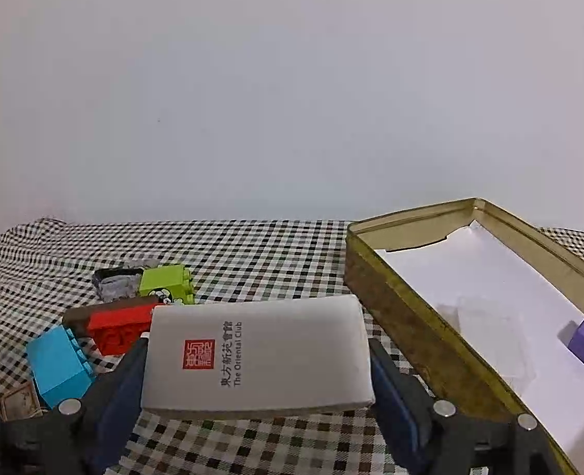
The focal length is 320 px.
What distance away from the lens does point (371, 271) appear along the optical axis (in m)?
0.23

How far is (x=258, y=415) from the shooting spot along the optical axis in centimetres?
8.7

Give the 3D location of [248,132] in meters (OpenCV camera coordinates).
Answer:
(-0.051, -0.128, 0.374)

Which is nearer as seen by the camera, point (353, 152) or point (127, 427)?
point (127, 427)

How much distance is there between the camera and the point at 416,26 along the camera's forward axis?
0.28m

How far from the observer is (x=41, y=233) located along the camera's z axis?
0.41 meters

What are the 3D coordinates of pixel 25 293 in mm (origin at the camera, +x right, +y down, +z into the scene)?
(-318, 63, 279)

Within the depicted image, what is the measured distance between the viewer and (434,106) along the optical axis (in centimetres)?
32.7

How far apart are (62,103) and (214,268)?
37.8cm

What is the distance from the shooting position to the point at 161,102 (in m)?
0.37

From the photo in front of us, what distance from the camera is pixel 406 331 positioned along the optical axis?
0.654 ft

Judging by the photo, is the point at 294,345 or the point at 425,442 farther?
the point at 294,345

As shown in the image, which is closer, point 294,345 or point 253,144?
point 294,345

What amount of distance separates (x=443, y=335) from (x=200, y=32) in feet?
1.28

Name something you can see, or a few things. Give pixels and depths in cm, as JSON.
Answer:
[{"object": "open gold tin", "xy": [407, 315], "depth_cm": 19.6}, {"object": "red seal", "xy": [199, 355], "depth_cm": 9.7}]

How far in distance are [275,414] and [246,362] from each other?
0.064ft

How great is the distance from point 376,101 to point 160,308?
0.33 meters

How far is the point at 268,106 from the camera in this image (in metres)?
0.35
